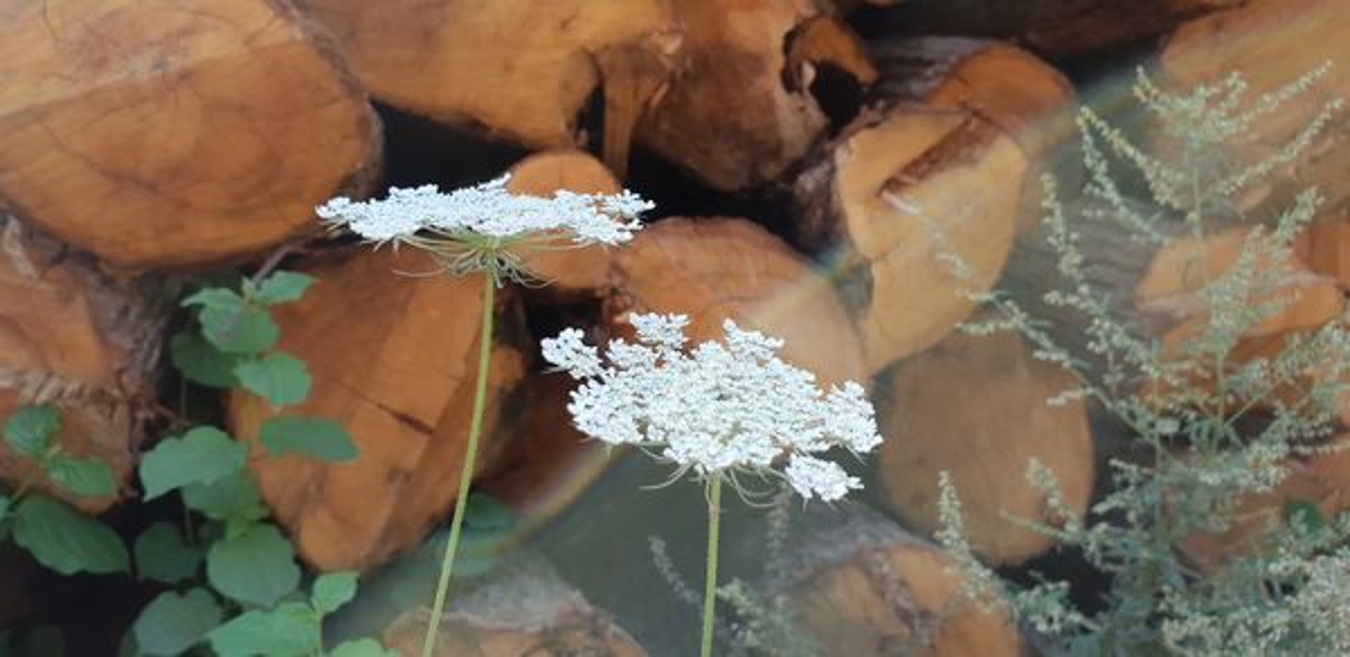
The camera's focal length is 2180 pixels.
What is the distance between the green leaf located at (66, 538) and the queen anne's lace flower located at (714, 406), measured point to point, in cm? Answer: 37cm
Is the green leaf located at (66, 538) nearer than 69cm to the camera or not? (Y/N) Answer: N
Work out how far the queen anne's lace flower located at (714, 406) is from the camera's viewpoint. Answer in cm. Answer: 74cm
